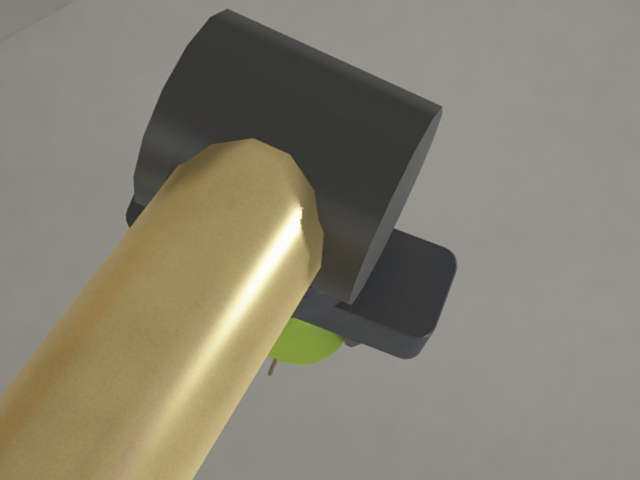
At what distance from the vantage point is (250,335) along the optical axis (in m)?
0.352

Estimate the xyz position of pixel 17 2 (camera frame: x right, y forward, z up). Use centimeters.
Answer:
(-50.8, 207.2, 39.9)

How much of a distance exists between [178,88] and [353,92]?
0.055 meters

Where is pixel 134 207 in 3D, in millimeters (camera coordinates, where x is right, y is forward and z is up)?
(-80, 532, 14)

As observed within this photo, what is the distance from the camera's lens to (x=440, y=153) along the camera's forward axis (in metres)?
2.019

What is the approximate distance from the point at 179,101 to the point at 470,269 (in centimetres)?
160.9

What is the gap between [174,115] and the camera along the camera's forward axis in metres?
0.385

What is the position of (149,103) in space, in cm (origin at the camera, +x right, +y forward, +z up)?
(-28.2, 203.8, 22.5)

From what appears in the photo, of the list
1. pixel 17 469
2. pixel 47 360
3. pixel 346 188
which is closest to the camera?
pixel 17 469

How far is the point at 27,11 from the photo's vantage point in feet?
6.783

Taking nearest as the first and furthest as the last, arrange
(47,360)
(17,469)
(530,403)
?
(17,469) → (47,360) → (530,403)

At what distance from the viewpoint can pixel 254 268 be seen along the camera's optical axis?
1.169 ft

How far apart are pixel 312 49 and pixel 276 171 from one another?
2.16 inches

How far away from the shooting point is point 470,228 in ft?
6.510

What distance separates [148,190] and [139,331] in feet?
0.267

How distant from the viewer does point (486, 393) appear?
191.2 centimetres

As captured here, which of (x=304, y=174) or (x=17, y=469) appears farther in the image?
(x=304, y=174)

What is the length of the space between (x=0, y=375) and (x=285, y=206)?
1.630 m

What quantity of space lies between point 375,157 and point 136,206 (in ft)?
0.595

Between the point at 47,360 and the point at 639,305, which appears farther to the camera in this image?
the point at 639,305

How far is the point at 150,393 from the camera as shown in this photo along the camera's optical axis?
1.057 feet

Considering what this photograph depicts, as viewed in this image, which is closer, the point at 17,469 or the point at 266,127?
the point at 17,469

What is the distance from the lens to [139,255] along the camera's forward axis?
1.151 ft
